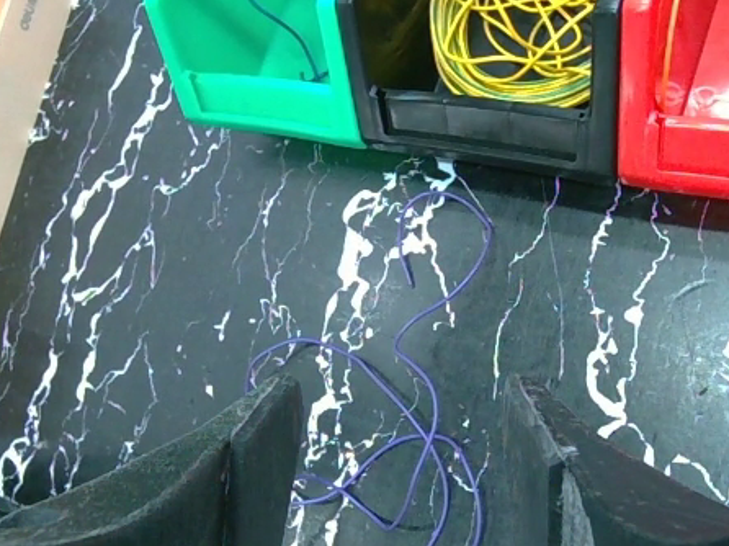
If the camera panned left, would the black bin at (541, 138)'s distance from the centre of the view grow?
Yes.
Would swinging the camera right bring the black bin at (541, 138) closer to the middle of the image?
Yes.
